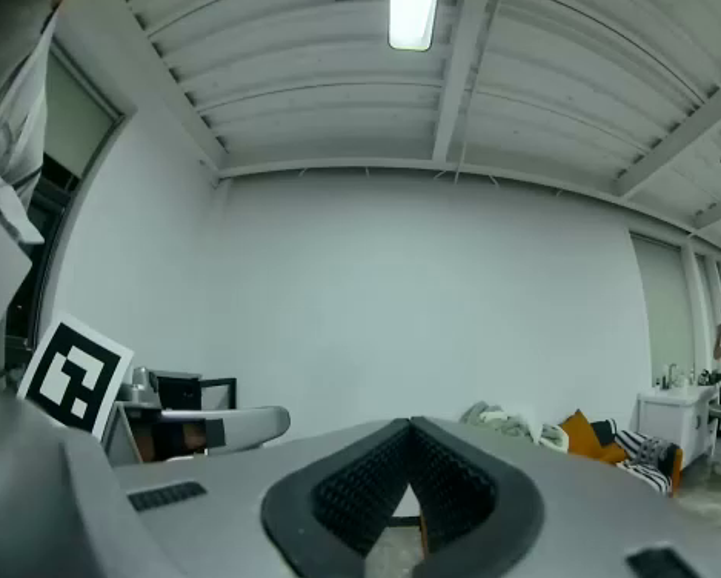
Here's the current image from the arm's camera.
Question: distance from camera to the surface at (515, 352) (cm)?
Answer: 128.5 centimetres

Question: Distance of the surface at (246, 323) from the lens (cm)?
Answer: 157.0 centimetres

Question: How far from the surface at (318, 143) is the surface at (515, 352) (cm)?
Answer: 210.9 centimetres

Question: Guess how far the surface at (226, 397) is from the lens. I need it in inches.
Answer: 56.7 inches

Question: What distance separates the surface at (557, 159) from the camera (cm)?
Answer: 136.8 centimetres

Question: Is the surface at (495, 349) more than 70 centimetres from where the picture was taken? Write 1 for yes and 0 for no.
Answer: 1

